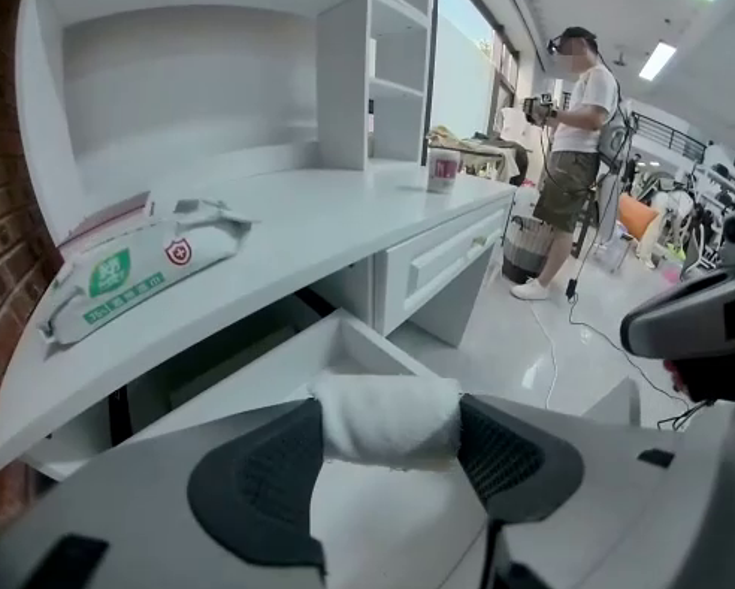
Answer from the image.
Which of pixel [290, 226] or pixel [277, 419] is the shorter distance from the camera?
pixel [277, 419]
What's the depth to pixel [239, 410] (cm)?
23.7 centimetres
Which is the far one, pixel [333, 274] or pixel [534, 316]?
pixel [534, 316]
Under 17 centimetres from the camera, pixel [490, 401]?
yes
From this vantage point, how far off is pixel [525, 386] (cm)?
84.5 centimetres
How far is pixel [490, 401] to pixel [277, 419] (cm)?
7.3 centimetres
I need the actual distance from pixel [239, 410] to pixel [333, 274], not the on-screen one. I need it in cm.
21.2 centimetres
